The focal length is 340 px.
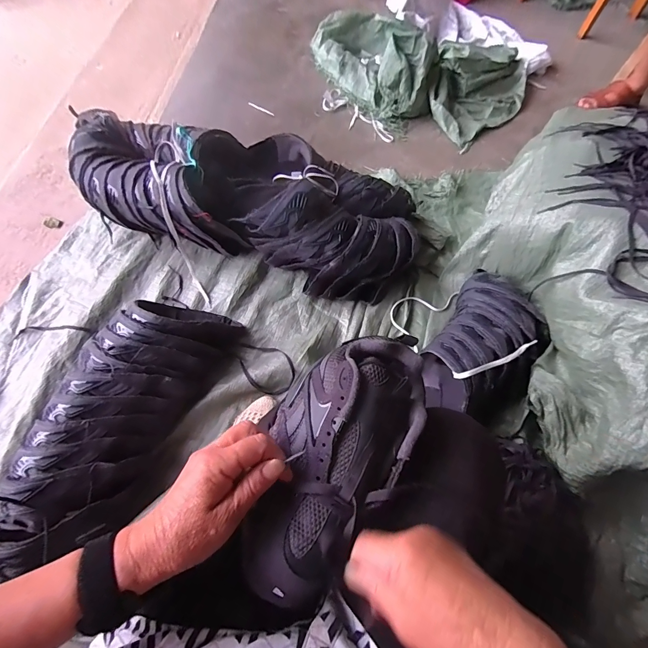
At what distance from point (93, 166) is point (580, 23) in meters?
2.185

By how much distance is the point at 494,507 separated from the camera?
0.585 meters

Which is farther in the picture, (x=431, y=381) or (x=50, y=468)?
(x=431, y=381)

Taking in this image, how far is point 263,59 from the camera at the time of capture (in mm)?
1379

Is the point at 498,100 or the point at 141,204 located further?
the point at 498,100

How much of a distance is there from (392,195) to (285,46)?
1009 mm

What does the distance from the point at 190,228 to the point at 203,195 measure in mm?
122

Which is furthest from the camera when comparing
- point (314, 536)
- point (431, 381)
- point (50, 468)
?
point (431, 381)

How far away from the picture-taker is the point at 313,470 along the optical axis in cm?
30.3

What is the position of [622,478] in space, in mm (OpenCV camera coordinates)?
(571, 295, 658)

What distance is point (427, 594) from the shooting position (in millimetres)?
221

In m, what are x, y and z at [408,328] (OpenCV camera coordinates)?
(0.210, 0.011, 0.855)

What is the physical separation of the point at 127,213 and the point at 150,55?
3.253 ft

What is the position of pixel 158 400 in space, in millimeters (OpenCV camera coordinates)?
(-318, 146, 662)

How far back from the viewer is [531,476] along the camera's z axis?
60.7 cm

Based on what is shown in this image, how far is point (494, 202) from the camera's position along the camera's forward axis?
0.837 m

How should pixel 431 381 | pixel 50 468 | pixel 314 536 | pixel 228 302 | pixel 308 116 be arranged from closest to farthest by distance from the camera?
pixel 314 536
pixel 50 468
pixel 431 381
pixel 228 302
pixel 308 116

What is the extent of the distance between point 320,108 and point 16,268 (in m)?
1.069

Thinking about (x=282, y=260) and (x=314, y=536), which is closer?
(x=314, y=536)

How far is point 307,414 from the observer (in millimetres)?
326

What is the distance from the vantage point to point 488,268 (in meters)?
0.848

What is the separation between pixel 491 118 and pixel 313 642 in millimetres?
1513

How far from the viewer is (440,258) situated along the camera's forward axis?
94.0 cm
